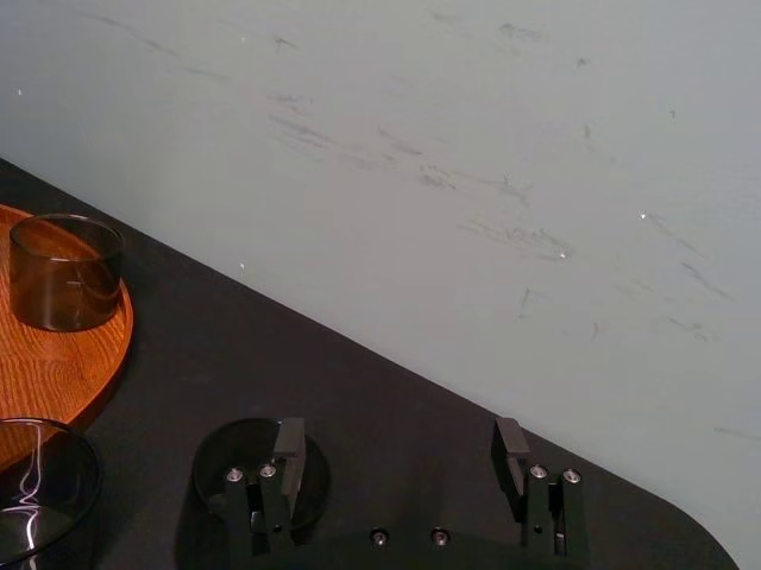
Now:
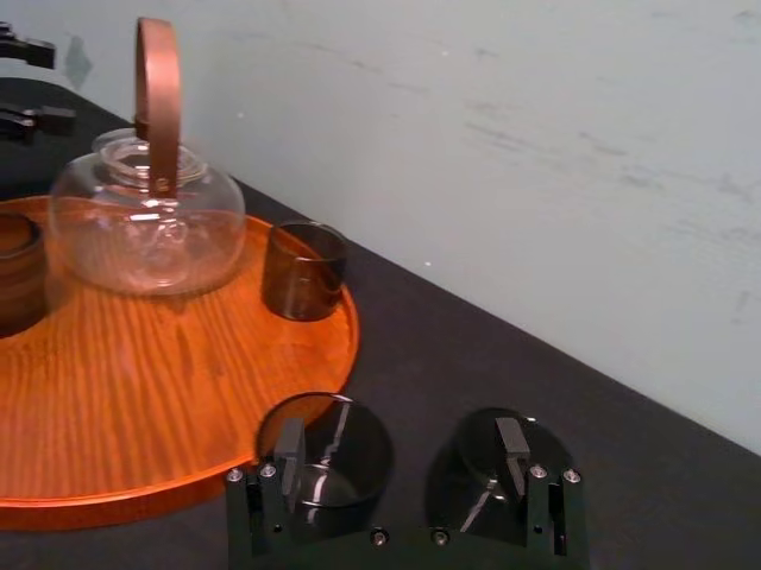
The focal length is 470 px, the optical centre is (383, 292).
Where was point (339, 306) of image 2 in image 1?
[117, 313]
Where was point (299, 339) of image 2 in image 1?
[55, 353]
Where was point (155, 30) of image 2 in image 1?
out of view
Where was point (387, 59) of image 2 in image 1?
[182, 41]
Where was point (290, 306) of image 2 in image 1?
[49, 316]
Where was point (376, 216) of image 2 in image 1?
[183, 214]
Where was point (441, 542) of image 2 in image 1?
on the gripper
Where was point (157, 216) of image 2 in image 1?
out of view
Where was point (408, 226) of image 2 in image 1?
[217, 225]
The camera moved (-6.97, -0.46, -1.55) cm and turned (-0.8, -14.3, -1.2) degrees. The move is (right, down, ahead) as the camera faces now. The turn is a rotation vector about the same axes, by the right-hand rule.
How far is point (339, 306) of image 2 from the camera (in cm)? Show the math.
In image 1: (117, 313)
Lens distortion: small
Corrected for the turn = (117, 313) rotated by (0.8, 14.3, 1.2) degrees = (255, 301)
Parallax in x = 255 - 339 = -84 px
Pixels from centre = 255 - 383 = -128 px
Depth = (focal length × move right - pixels from centre × move ahead) / parallax = (470 × (-6.97) - (-128) × (-1.55)) / (-84) = (-3275.9 - 198.4) / (-84) = -3474.3 / (-84) = 41.4 cm
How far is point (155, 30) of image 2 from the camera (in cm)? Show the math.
In image 1: out of view, so can't triangulate
Depth ≈ 29.4 cm
